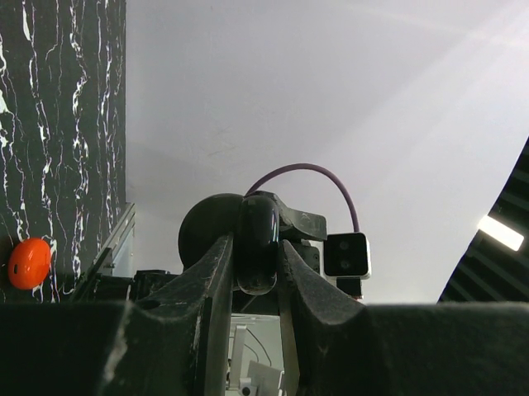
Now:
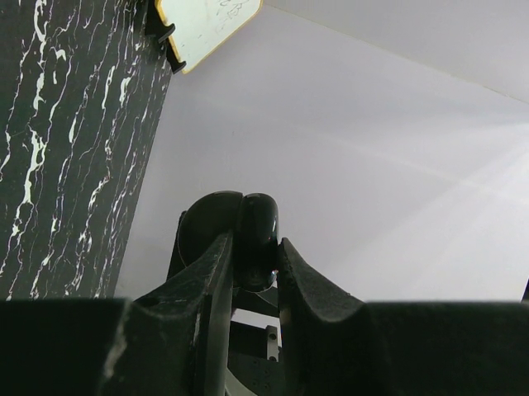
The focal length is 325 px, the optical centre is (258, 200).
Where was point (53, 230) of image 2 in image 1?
[43, 138]
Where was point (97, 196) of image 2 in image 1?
[80, 99]
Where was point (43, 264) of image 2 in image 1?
[45, 172]
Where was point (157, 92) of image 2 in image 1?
out of view
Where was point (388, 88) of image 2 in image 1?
out of view
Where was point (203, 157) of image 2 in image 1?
[184, 43]
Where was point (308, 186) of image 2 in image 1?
[301, 60]
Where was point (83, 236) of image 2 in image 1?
[77, 142]
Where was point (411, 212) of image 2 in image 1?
[411, 76]
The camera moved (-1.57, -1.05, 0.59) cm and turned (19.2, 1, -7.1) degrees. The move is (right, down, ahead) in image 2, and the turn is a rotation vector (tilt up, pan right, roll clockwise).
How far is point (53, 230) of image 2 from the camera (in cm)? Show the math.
Match in image 1: (43, 138)
Lens distortion: small
Corrected for the turn = (43, 138) rotated by (-19.2, -1, 7.1) degrees = (42, 221)
Shift in x = 42 - 53 = -11 px
Pixels from centre = 42 - 258 = -216 px
Depth = (focal length · move right - pixels from centre · move ahead) / shift = (325 · (-1.57) - (-216) · 0.59) / (-11) = (-510.25 - (-127.44)) / (-11) = -382.81 / (-11) = 34.8 cm
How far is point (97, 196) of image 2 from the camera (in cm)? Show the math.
Match in image 1: (80, 99)
Lens distortion: small
Corrected for the turn = (80, 99) rotated by (-19.2, -1, 7.1) degrees = (89, 190)
Shift in x = 89 - 97 = -8 px, too small to triangulate
Estimated depth ≈ 43.8 cm
